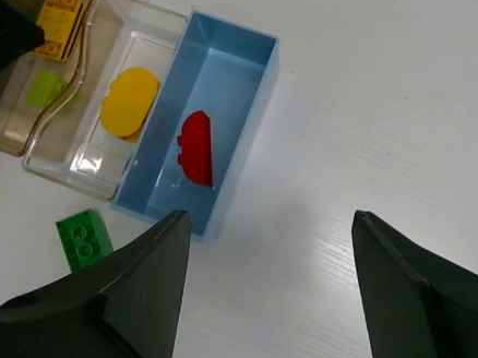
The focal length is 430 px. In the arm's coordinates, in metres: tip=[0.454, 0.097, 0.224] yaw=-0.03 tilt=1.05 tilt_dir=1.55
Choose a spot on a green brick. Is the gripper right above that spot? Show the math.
Green brick: pixel (82, 233)
Where the gripper would land: (279, 234)
Offset right in the image: about -0.170 m
Offset up in the image: about 0.001 m
Image right, in the arm's axes = (cos(yaw), sin(yaw)) = (cos(-0.03), sin(-0.03)) = (1.000, -0.030)
Image up, in the arm's axes = (-sin(yaw), cos(yaw)) = (0.030, 1.000)
Move = offset right * image right + offset up * image up = -0.170 * (1.000, -0.030) + 0.001 * (0.030, 1.000) = (-0.170, 0.006) m
Goal = tip + move = (0.454, 0.097) + (-0.170, 0.006) = (0.284, 0.103) m
Length of the move = sqrt((-0.170)^2 + 0.006^2) = 0.170 m
Lined up (within 0.02 m)? 0.170 >= 0.02, so no
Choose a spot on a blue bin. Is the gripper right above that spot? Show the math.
Blue bin: pixel (223, 70)
Where the gripper would land: (279, 234)
Offset right in the image: about -0.052 m
Offset up in the image: about 0.151 m
Image right, in the arm's axes = (cos(yaw), sin(yaw)) = (cos(-0.03), sin(-0.03)) = (1.000, -0.030)
Image up, in the arm's axes = (-sin(yaw), cos(yaw)) = (0.030, 1.000)
Move = offset right * image right + offset up * image up = -0.052 * (1.000, -0.030) + 0.151 * (0.030, 1.000) = (-0.047, 0.153) m
Goal = tip + move = (0.454, 0.097) + (-0.047, 0.153) = (0.407, 0.250) m
Length of the move = sqrt((-0.047)^2 + 0.153^2) = 0.160 m
Lined up (within 0.02 m)? 0.160 >= 0.02, so no
